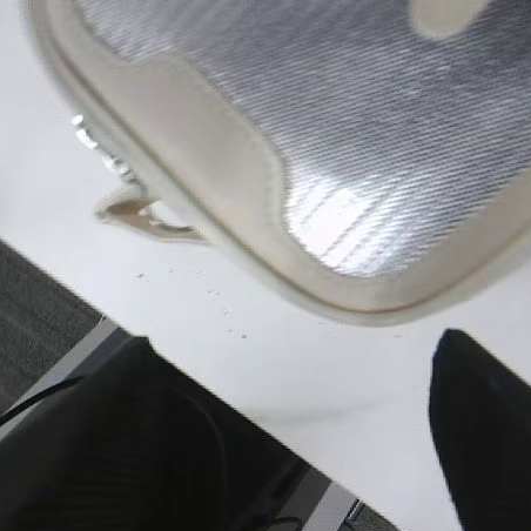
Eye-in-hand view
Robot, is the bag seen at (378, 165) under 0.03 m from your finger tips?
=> Nope
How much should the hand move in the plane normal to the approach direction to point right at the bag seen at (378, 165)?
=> Right 0.022 m and up 0.034 m
